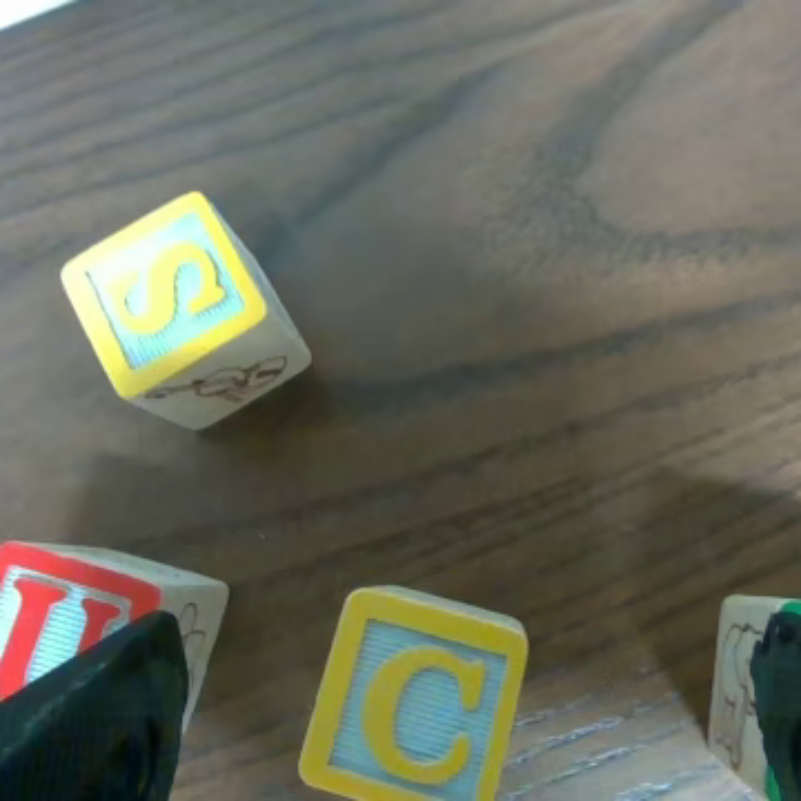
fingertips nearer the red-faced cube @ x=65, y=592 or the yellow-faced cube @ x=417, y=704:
the yellow-faced cube
